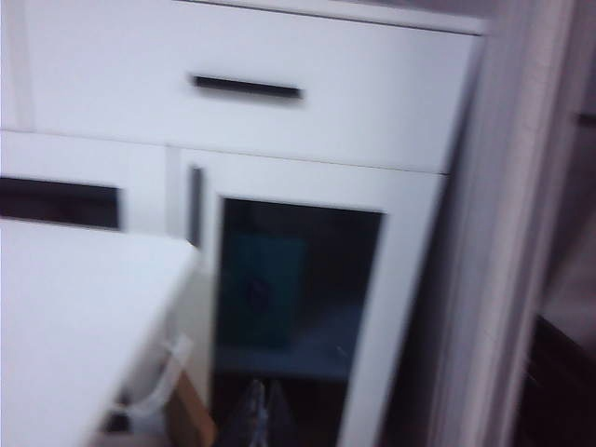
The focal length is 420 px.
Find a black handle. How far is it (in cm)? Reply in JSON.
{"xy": [201, 81], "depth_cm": 57.0}
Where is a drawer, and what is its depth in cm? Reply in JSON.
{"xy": [113, 64], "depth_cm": 56.9}
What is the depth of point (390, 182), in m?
0.641
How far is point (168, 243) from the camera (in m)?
0.577
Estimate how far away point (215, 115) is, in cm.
59.7
